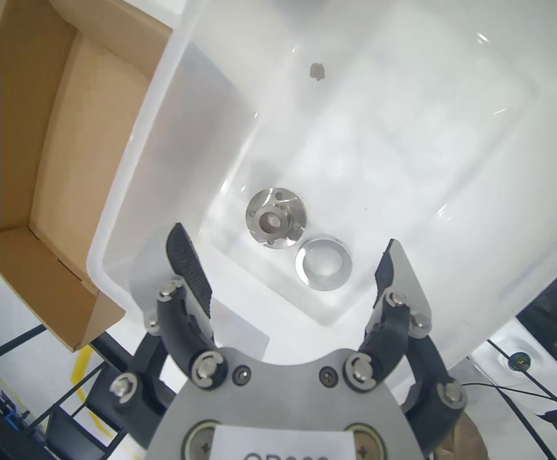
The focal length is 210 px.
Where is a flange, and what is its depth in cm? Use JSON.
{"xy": [297, 217], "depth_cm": 17.9}
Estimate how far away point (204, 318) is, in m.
0.09
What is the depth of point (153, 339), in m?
0.08
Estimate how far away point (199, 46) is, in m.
0.10
